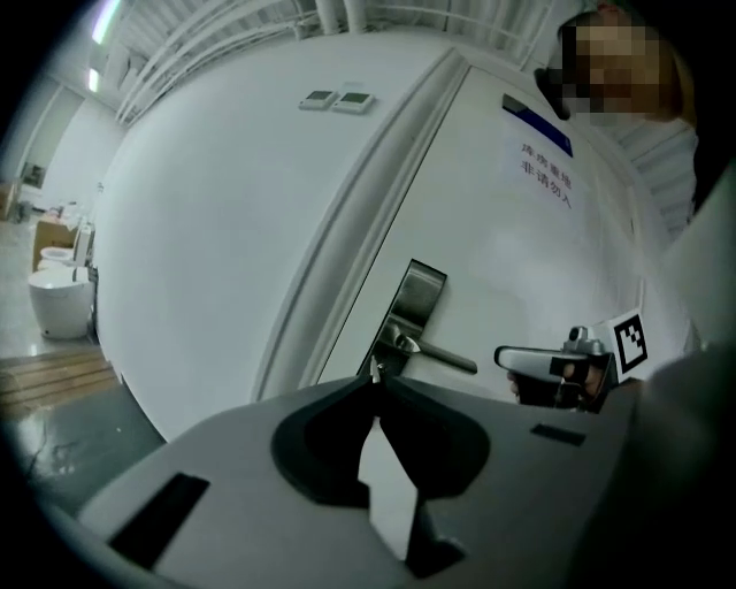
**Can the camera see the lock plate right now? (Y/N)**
Y.

